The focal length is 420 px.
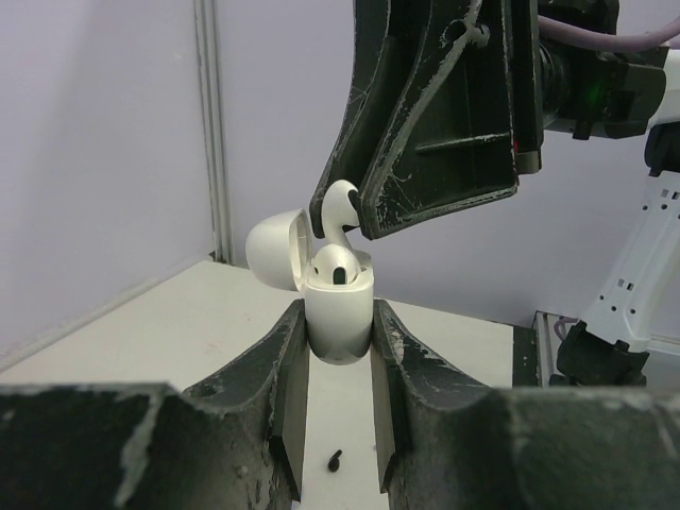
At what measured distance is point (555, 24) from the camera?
0.699ft

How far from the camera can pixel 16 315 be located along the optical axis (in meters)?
0.608

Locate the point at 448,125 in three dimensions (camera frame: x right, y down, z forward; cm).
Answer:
(3.9, -4.8, 15.6)

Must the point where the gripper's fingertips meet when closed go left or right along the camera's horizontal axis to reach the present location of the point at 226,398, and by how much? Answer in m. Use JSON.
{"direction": "left", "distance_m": 0.017}

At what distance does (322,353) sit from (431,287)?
78.7 cm

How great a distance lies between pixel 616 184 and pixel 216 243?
85.2cm

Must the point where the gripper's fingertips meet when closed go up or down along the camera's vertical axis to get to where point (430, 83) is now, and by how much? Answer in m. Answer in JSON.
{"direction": "up", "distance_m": 0.077}

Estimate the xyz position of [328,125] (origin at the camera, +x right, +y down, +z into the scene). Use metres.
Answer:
(-0.036, -0.260, 0.839)

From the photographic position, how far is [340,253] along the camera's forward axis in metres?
0.120

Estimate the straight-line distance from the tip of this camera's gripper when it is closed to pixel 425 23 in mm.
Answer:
109

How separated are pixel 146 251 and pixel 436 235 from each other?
1.910 feet

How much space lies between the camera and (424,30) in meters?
0.152

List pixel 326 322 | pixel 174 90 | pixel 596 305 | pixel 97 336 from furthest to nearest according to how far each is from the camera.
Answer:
1. pixel 174 90
2. pixel 97 336
3. pixel 596 305
4. pixel 326 322

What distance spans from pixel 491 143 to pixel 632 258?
38.6 centimetres

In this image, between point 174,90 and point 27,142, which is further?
point 174,90

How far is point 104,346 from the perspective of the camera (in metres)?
0.659

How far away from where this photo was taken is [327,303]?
0.376ft

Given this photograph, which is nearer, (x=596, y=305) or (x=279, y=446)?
(x=279, y=446)

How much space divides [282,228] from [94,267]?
73.1 centimetres

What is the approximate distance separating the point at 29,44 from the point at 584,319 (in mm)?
803

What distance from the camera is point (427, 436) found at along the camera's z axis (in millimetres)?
51

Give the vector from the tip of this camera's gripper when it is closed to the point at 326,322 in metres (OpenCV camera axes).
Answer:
(-0.003, 0.000, -0.033)

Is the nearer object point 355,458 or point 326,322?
point 326,322

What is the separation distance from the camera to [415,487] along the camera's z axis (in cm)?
6.6

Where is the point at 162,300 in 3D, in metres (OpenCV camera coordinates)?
(-0.359, 0.090, 0.804)

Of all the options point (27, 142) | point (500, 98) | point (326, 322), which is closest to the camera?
point (326, 322)

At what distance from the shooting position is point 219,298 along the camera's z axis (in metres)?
0.820
